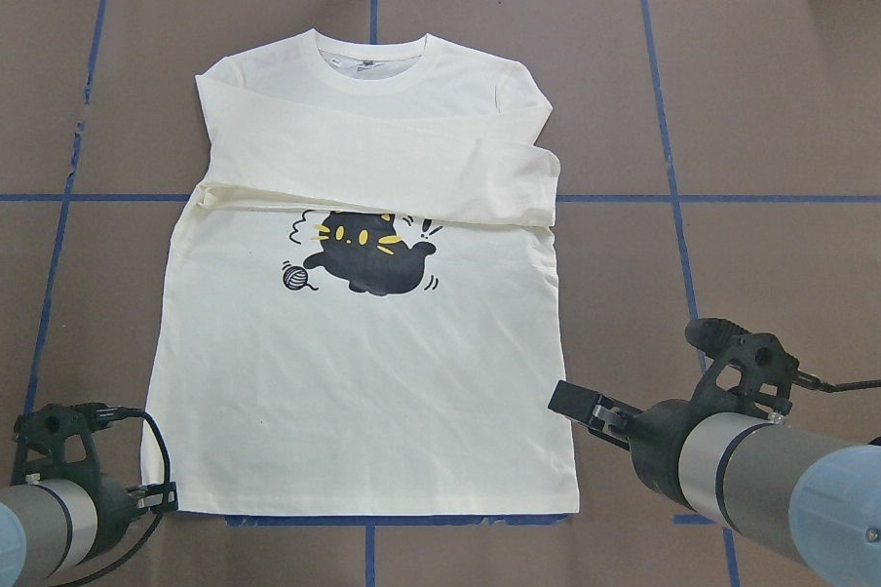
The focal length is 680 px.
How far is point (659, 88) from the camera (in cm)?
97.0
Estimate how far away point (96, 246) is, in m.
0.866
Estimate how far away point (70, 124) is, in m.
0.934
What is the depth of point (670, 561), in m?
0.744
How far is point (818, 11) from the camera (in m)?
1.019
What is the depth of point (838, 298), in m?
0.856
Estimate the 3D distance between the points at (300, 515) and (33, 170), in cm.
57.3
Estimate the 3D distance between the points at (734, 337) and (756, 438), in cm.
9.0
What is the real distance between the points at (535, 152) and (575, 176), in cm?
6.6
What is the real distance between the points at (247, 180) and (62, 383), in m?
0.331
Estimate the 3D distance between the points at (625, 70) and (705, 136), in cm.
14.6
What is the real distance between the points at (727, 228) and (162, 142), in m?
0.762
